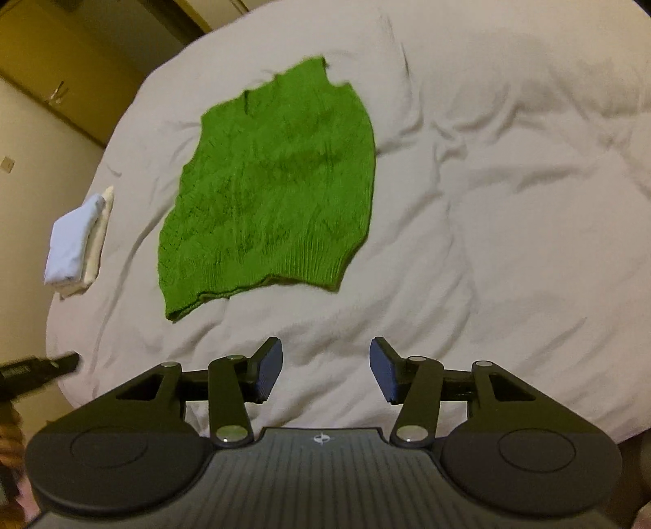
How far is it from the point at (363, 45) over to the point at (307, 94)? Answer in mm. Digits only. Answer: 167
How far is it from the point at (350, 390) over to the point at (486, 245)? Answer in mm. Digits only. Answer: 203
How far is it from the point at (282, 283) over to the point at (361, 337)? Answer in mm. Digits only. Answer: 119
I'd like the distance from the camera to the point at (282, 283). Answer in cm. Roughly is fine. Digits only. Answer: 36
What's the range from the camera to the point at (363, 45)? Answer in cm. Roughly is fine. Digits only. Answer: 46
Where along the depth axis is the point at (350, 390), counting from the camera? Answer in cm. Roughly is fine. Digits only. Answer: 29
